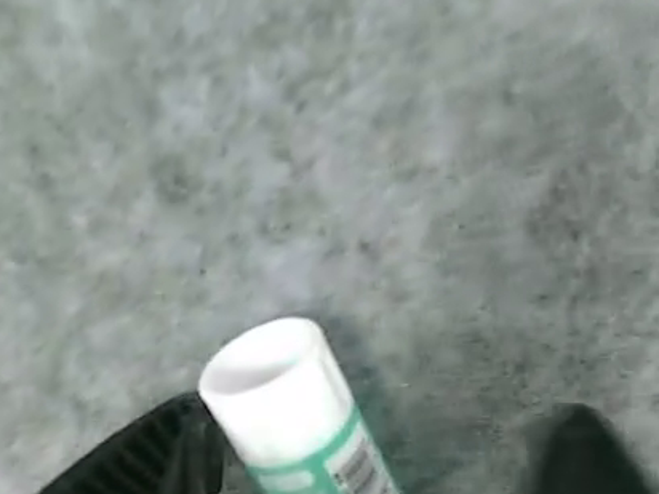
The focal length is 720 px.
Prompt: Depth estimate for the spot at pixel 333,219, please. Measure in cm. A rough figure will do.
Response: 11

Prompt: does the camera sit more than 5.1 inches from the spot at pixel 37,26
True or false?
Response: False.

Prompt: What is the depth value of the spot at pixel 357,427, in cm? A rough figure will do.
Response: 11

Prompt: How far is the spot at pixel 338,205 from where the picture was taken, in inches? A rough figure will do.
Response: 4

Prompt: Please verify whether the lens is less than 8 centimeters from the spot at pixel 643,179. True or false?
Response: False.

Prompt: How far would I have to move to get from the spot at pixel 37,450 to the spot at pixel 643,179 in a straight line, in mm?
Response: 105

